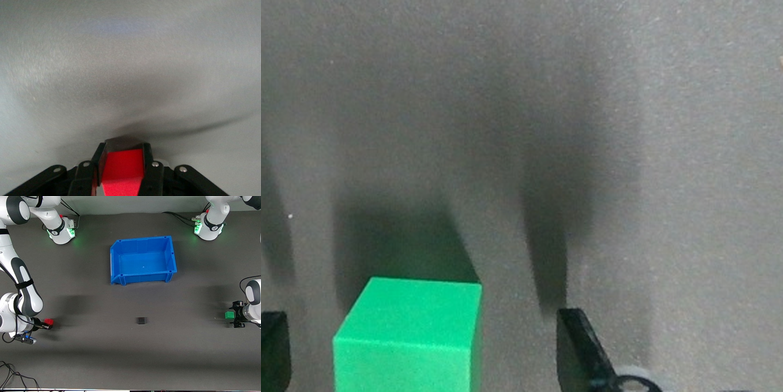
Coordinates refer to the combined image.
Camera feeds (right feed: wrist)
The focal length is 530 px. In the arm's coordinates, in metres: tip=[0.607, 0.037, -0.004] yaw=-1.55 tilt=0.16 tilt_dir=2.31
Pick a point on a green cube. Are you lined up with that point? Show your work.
Green cube: at (407, 365)
Going straight down, the gripper lands at: (424, 350)
Error right in the picture ≈ 0.002 m
Error up in the picture ≈ 0.015 m (measured parallel to the ground, though from here the point appears below the landing spot)
Picture right, in the arm's axes = (cos(yaw), sin(yaw)) = (cos(-1.55), sin(-1.55)) = (0.021, -1.000)
Picture up, in the arm's axes = (-sin(yaw), cos(yaw)) = (1.000, 0.021)
Move = error right · picture right + error up · picture up = 0.002 · (0.021, -1.000) + 0.015 · (1.000, 0.021) = (0.015, -0.002) m
Goal = tip + move = (0.607, 0.037) + (0.015, -0.002) = (0.622, 0.035) m
Distance to move = √(0.015² + (-0.002)²) = 0.015 m
Lined up (within 0.02 m)? 0.015 < 0.02, so yes
